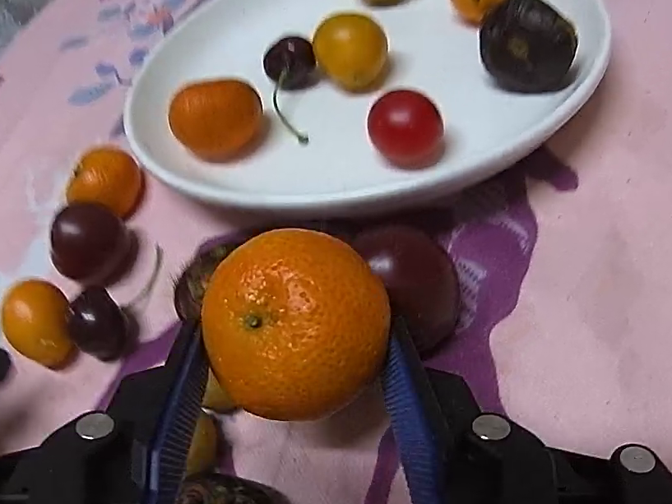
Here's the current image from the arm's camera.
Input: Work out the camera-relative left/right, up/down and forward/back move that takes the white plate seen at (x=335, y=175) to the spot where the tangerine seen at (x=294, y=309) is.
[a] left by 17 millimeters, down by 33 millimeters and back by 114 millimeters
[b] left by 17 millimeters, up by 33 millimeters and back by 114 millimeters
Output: a
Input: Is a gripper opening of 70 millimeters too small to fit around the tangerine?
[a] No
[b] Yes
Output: a
